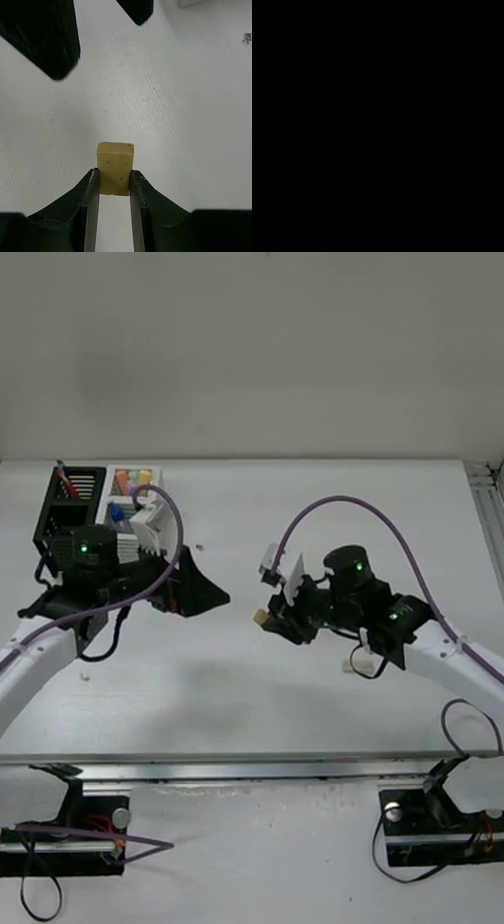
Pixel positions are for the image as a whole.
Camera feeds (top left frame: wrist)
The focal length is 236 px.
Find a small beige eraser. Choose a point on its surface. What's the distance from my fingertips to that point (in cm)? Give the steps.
Where the fingertips would meet: at (114, 174), depth ≈ 14.9 cm
Small beige eraser: at (115, 166), depth ≈ 14.1 cm
Ahead = object depth − fingertip depth = 14.1 − 14.9 = -0.8 cm
Right of the fingertips ≈ 0.1 cm
Down from the fingertips ≈ -0.6 cm
Straight-line distance = √(ahead² + right² + down²) = √((-0.8)² + 0.1² + (-0.6)²) = 1.0 cm
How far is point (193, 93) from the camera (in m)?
0.331
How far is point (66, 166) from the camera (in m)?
0.306
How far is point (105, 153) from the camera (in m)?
0.137
